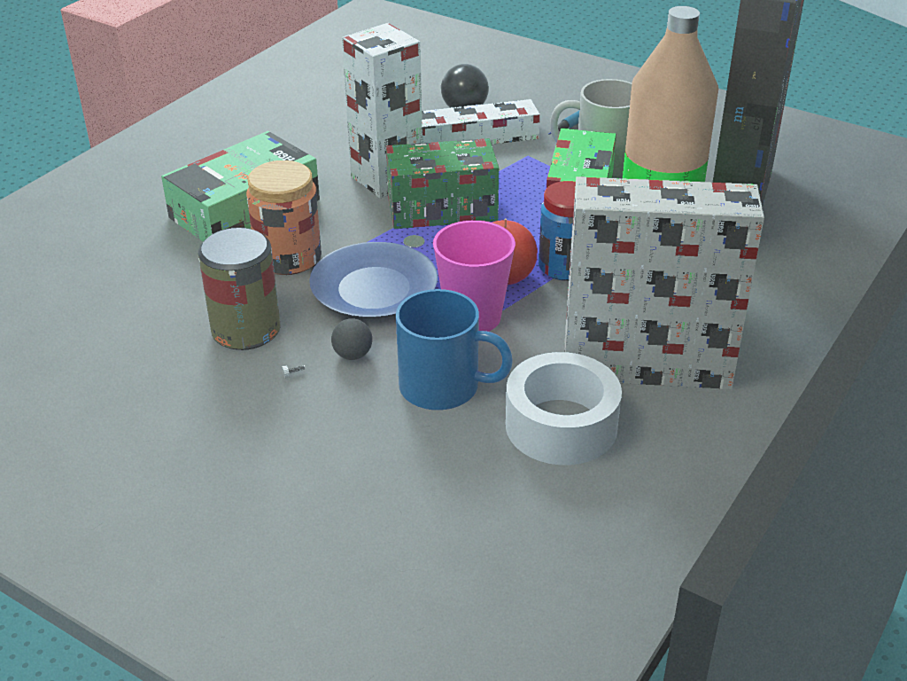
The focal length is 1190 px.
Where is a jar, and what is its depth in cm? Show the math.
Pixel: (285, 214)
Endpoints: (278, 160), (288, 274)
Apparent size = √((288 - 278)² + (274 - 160)²) = 114 px
Actual size ≈ 12.8 cm
Depth = focal length × actual size / apparent size = 1190 × 12.8 / 114 = 133.6 cm
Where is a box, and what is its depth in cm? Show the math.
Pixel: (662, 277)
Endpoints: (570, 275), (750, 288)
Apparent size = √((750 - 570)² + (288 - 275)²) = 180 px
Actual size ≈ 17.0 cm
Depth = focal length × actual size / apparent size = 1190 × 17.0 / 180 = 112.4 cm
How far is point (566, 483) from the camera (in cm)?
110.2
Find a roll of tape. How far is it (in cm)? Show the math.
Pixel: (562, 431)
Endpoints: (506, 408), (619, 408)
Apparent size = 619 - 506 = 113 px
Actual size ≈ 10.6 cm
Depth = focal length × actual size / apparent size = 1190 × 10.6 / 113 = 111.6 cm
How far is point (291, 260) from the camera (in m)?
1.345
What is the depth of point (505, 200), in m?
1.486
